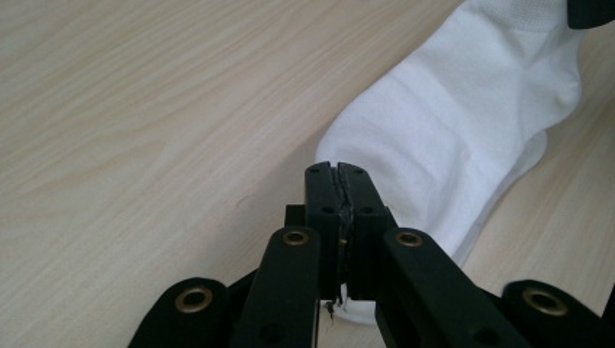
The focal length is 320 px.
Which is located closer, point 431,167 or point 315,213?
point 315,213

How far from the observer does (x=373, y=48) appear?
0.773 feet

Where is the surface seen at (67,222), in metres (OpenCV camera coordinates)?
(-0.119, 0.024, 0.155)

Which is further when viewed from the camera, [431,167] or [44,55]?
[44,55]

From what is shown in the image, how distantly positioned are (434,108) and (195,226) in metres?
0.133

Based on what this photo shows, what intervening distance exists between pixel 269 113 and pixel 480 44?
12.4cm

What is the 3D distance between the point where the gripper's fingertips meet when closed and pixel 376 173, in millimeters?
18

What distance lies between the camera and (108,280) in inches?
5.72

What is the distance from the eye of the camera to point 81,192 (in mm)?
162

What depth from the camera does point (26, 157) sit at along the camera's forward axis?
0.167 meters

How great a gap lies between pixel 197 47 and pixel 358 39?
118 mm

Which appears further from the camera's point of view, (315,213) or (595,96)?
(595,96)

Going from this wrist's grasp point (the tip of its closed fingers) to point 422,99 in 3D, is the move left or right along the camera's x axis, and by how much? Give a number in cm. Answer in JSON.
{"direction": "right", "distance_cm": 4.6}

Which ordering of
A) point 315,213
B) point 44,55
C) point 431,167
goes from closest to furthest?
point 315,213
point 431,167
point 44,55

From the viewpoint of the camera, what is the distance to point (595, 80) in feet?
0.811

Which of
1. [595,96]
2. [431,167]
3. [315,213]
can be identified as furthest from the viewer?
[595,96]

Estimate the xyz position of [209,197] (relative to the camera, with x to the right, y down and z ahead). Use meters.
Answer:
(-0.052, 0.013, 0.168)

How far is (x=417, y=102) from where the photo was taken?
0.149m

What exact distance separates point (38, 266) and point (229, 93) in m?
0.134

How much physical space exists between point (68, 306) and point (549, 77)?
295 mm

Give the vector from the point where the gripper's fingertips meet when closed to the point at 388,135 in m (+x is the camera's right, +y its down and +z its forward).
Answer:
(0.023, -0.022, 0.019)

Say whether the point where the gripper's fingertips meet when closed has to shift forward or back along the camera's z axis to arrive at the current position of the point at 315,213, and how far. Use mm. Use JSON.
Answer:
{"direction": "back", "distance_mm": 42}

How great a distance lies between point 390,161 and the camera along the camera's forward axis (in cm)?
12.1

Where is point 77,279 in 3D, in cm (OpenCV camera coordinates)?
(-10.6, 4.9, 14.4)

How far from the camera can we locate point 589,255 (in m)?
0.178

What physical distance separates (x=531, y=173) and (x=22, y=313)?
28.3cm

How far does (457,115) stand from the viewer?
152 mm
